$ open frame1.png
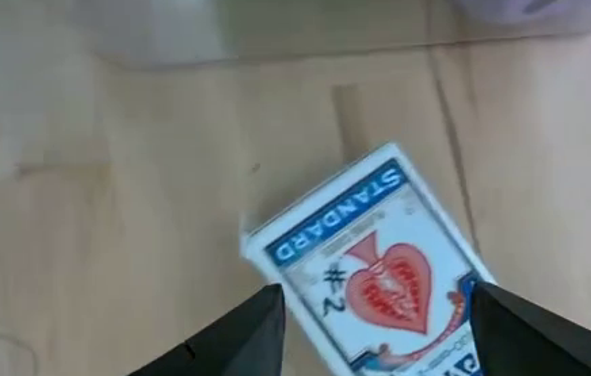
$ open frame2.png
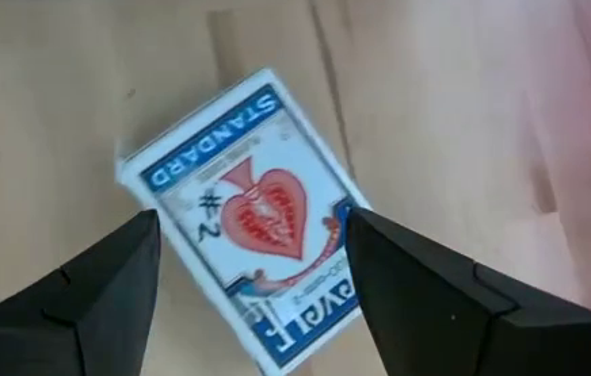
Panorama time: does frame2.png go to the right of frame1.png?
yes

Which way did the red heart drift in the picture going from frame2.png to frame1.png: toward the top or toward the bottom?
toward the bottom

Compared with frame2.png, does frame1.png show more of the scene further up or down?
up

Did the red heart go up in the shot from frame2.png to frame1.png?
no

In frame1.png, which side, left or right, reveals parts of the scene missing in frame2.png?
left

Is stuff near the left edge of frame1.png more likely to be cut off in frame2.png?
yes

